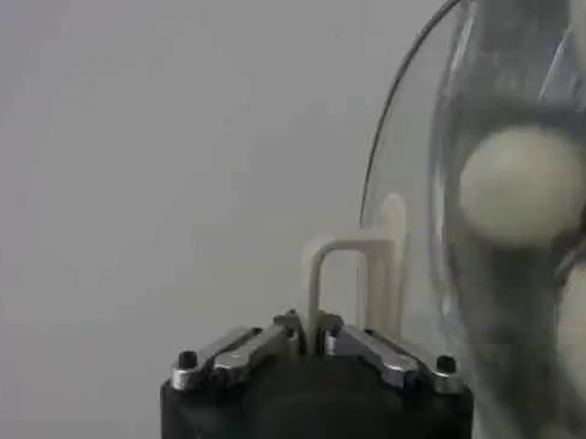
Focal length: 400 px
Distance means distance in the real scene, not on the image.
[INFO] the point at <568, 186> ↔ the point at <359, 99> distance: 29.0 cm
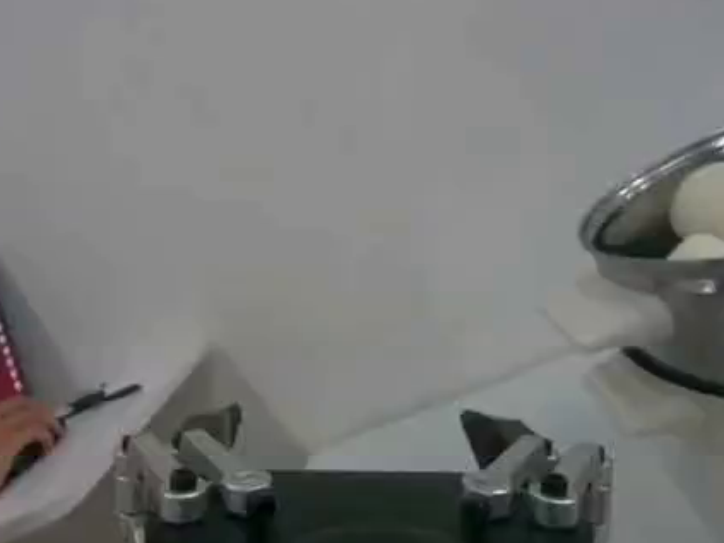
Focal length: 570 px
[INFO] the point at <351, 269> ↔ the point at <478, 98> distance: 25.0 cm
